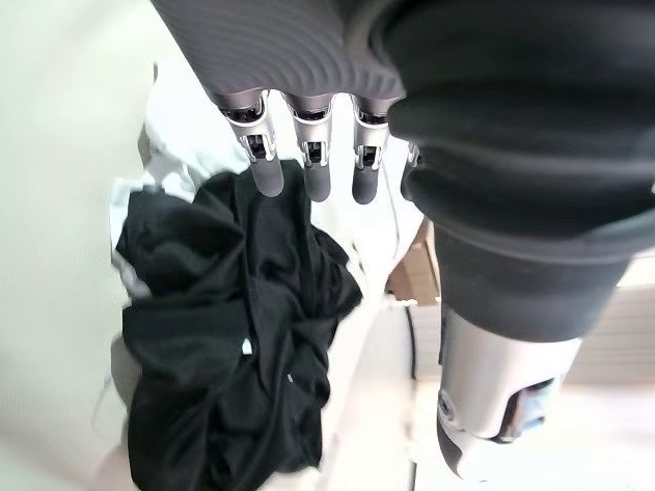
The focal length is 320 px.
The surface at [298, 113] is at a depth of 12.6 cm.
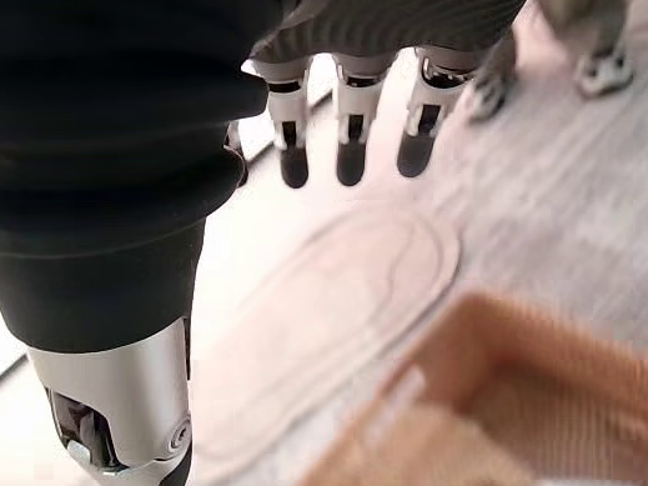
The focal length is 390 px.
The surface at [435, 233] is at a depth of 83.9 cm.
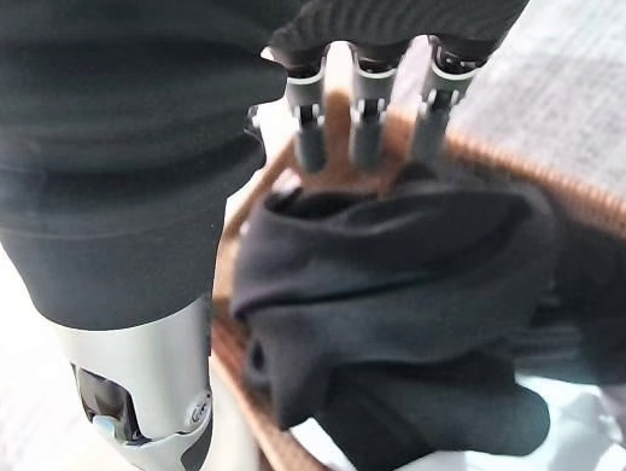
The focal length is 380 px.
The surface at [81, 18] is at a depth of 4.3 cm.
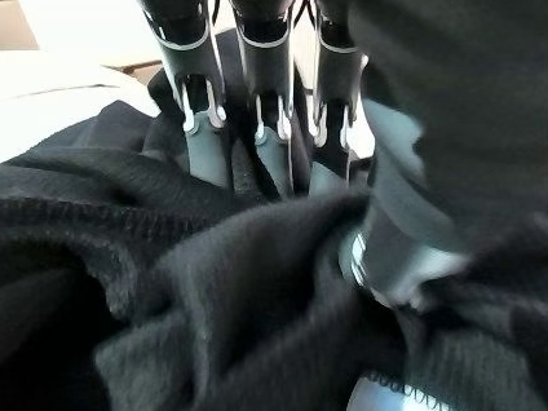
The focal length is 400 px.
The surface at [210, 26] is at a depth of 11.0 cm.
